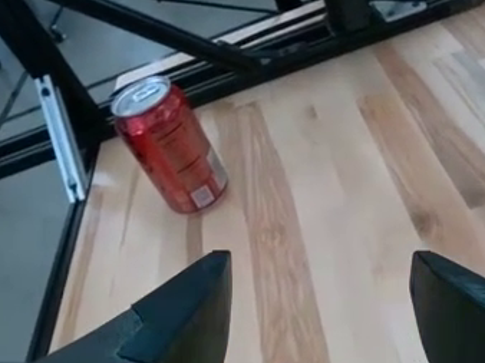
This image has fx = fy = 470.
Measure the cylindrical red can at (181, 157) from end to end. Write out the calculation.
Real size ≈ 12.8 cm
Endpoints: (132, 84), (211, 202)
Size in pixels = √((211 - 132)² + (202 - 84)²) = 142 px
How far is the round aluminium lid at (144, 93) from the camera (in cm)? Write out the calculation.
Real size ≈ 5.3 cm
Endpoints: (113, 114), (166, 79)
Size in pixels = √((166 - 113)² + (114 - 79)²) = 64 px
Depth = focal length · real size / size in pixels = 470 · 5.3 / 64 = 38.9 cm
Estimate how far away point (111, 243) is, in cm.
46.4
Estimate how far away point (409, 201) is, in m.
0.381
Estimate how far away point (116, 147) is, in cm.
59.8
